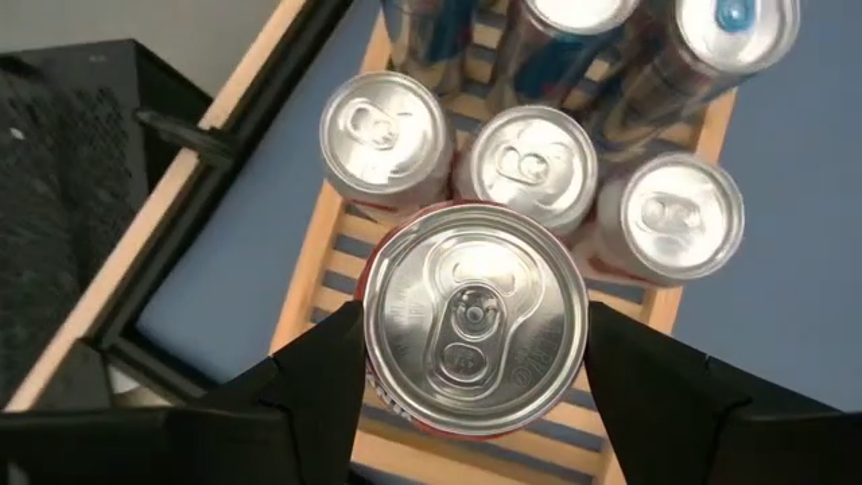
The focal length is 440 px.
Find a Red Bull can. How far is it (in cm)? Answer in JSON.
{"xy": [558, 34], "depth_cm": 19.7}
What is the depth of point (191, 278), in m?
0.326
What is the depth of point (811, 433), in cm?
4.8
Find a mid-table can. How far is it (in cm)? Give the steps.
Pixel: (387, 135)
Edge pixels: (326, 171), (446, 117)
Span in the image = sqrt((446 - 326)^2 + (171 - 117)^2) = 132 px
Actual span ≈ 6.2 cm
Depth = focal length * actual span / span in the image = 440 * 6.2 / 132 = 20.7 cm
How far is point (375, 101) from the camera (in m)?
0.202
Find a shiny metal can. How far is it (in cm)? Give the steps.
Pixel: (472, 290)
Edge pixels: (466, 438), (476, 204)
Span in the image = sqrt((476 - 466)^2 + (438 - 204)^2) = 234 px
Actual span ≈ 5.6 cm
Depth = focal length * actual span / span in the image = 440 * 5.6 / 234 = 10.5 cm
